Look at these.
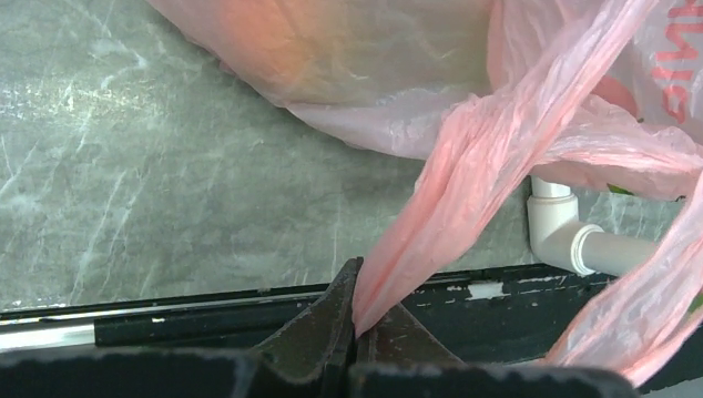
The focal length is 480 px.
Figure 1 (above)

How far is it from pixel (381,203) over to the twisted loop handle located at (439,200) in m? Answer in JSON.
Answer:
{"value_m": 0.200}
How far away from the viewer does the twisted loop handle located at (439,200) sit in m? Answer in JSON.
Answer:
{"value_m": 0.094}
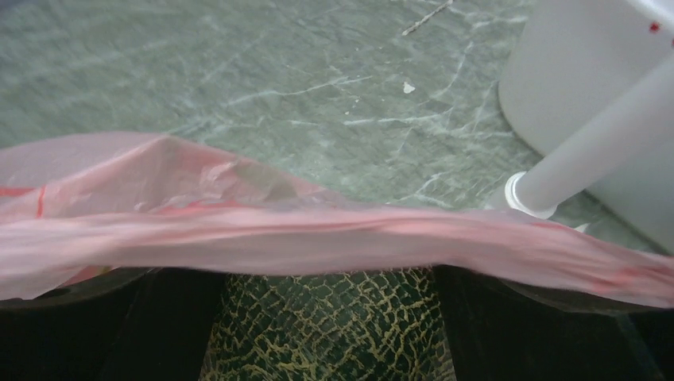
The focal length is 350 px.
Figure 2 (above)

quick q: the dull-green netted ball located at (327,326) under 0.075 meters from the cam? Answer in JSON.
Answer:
{"value": false}
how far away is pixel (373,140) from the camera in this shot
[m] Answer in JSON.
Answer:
{"value_m": 0.284}
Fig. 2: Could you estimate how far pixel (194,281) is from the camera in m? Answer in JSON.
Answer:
{"value_m": 0.105}
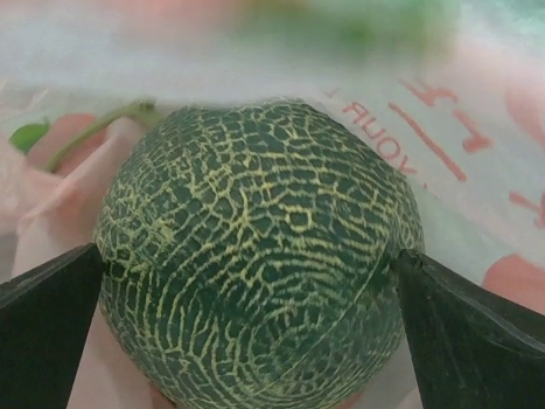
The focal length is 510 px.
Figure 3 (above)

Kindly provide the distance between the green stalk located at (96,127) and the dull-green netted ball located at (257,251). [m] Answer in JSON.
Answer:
{"value_m": 0.185}
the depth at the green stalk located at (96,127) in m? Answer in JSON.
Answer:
{"value_m": 0.280}
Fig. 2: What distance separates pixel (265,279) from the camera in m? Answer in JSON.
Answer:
{"value_m": 0.110}
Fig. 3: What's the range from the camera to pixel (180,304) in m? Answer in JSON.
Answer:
{"value_m": 0.135}
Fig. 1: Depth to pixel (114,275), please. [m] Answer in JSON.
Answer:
{"value_m": 0.244}
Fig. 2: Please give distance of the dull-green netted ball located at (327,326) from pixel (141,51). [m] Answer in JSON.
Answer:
{"value_m": 0.327}
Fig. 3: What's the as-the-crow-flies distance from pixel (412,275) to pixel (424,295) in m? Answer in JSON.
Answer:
{"value_m": 0.008}
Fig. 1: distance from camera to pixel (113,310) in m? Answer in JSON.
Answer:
{"value_m": 0.245}
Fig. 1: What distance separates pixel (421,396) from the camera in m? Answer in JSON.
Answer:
{"value_m": 0.032}
